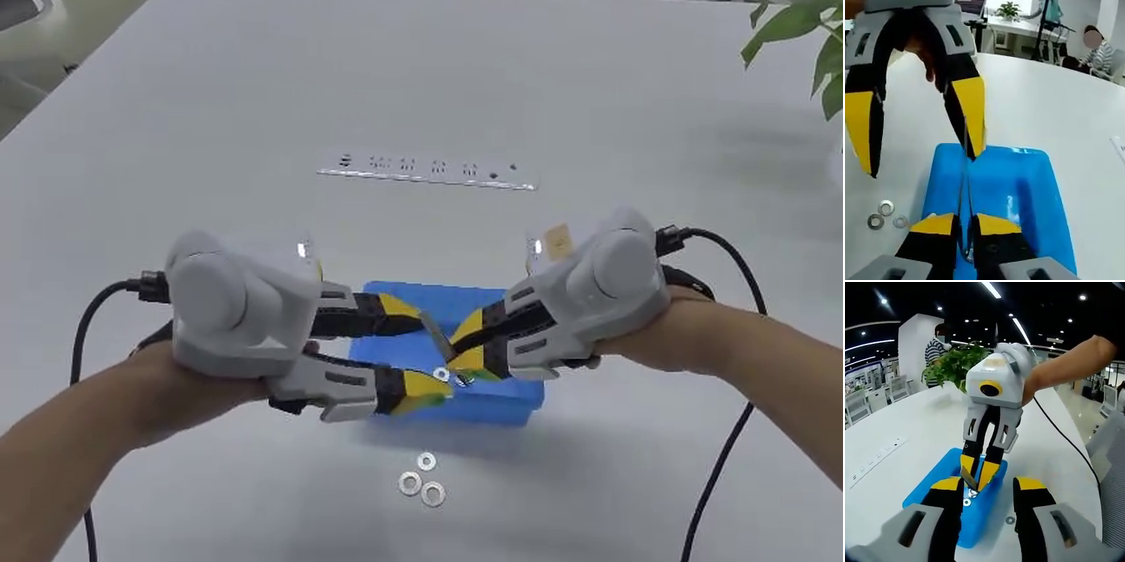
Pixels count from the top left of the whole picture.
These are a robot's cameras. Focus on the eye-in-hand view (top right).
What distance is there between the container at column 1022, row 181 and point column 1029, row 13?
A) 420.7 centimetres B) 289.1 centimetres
A
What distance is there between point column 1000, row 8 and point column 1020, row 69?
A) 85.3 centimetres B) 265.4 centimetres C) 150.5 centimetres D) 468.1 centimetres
B
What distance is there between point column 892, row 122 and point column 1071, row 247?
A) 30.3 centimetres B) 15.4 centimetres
A
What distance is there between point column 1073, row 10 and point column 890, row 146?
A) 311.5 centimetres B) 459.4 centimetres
B
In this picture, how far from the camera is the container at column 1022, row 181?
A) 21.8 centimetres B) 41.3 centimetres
A
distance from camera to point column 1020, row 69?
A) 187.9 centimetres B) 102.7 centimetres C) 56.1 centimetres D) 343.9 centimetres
C
